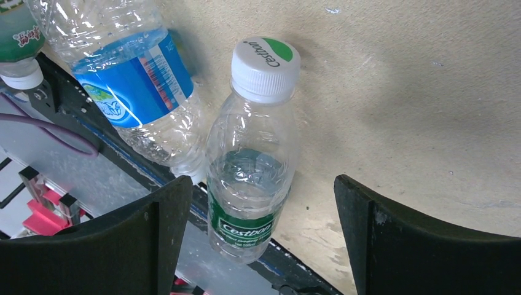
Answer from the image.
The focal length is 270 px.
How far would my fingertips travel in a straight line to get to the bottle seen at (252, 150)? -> 0.7 inches
